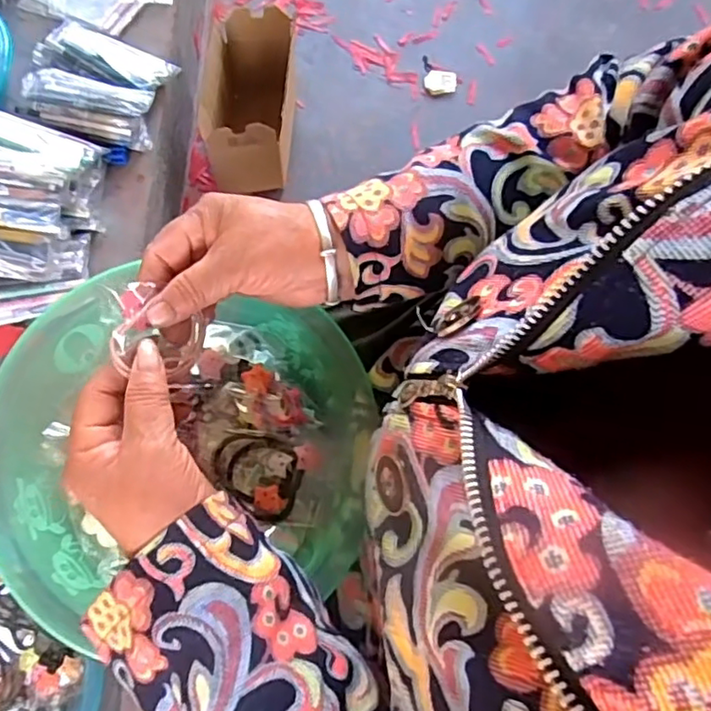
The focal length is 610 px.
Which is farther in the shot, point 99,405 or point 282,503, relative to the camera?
point 282,503

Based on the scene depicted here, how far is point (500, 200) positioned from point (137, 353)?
0.706 feet

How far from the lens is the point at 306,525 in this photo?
0.401 metres

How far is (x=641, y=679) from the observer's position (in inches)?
5.54

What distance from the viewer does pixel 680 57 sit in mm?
306

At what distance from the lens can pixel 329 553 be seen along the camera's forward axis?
377mm

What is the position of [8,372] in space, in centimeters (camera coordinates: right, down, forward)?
(-21.9, 1.0, 35.8)

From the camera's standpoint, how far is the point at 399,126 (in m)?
1.029

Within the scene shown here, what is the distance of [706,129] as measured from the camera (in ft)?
0.744

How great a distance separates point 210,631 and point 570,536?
0.182 m

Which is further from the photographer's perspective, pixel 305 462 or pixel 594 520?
pixel 305 462

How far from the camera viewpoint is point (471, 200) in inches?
13.31

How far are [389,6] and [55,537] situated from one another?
1079 mm

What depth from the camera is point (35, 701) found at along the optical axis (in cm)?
54.6

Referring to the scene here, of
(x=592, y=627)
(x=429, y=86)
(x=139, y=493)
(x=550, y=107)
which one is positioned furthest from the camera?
(x=429, y=86)

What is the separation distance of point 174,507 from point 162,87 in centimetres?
66.6

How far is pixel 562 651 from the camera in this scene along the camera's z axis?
0.150 m

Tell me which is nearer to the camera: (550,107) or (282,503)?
(550,107)

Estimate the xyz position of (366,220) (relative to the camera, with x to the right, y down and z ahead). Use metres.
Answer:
(0.005, -0.074, 0.325)

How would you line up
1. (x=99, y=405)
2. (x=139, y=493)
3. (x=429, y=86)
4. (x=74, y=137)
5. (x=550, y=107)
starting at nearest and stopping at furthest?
(x=139, y=493) < (x=99, y=405) < (x=550, y=107) < (x=74, y=137) < (x=429, y=86)

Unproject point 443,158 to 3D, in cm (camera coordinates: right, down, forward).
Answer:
(4.9, -11.4, 34.6)

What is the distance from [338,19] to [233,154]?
433mm

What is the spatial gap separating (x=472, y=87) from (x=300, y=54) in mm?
309
